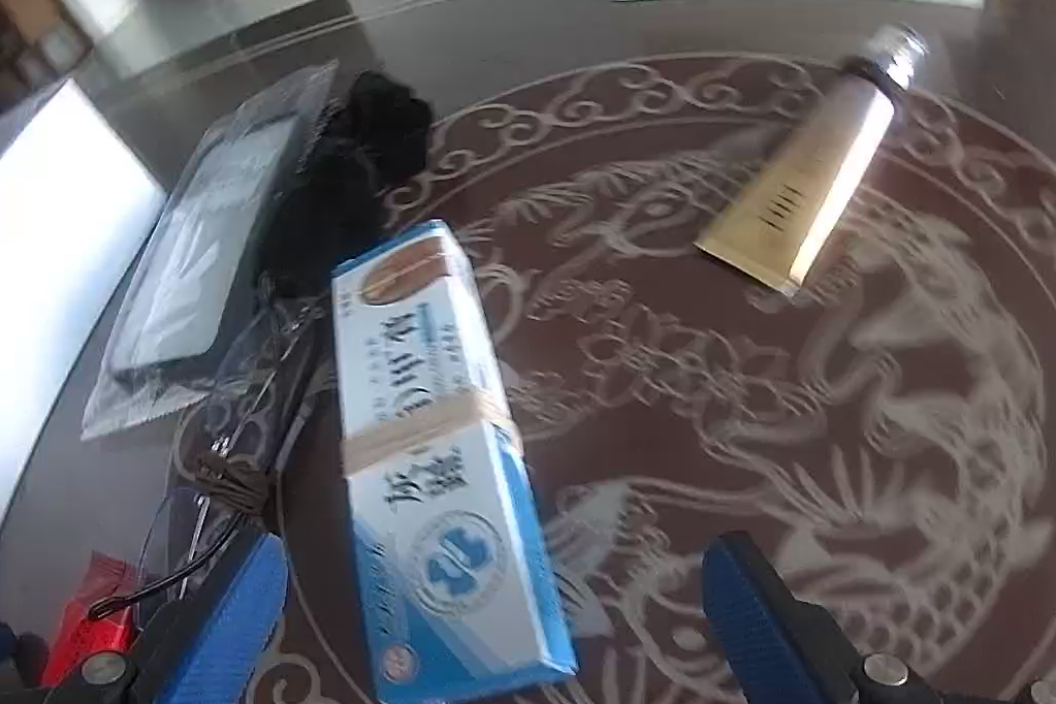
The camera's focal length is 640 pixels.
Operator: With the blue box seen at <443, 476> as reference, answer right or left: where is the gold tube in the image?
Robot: right
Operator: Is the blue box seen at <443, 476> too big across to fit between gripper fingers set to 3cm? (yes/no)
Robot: Yes.
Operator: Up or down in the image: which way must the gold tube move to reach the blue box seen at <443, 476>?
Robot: down
